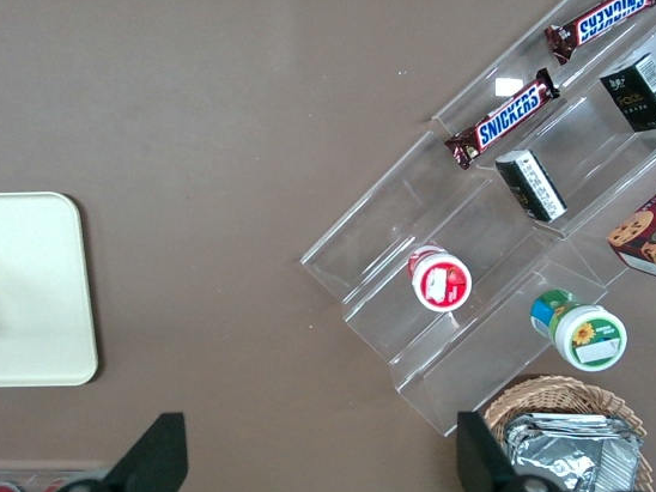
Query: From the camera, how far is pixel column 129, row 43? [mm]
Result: Looks like 590 millimetres.
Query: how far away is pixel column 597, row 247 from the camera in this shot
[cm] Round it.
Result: 51 centimetres, roughly.
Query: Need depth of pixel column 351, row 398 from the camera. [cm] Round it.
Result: The depth is 64 centimetres.
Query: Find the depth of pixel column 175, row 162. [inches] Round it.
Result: Somewhere near 24 inches.
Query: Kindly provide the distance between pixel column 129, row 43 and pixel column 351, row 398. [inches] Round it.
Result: It's about 21 inches.
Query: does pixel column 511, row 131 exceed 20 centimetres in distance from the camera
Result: yes
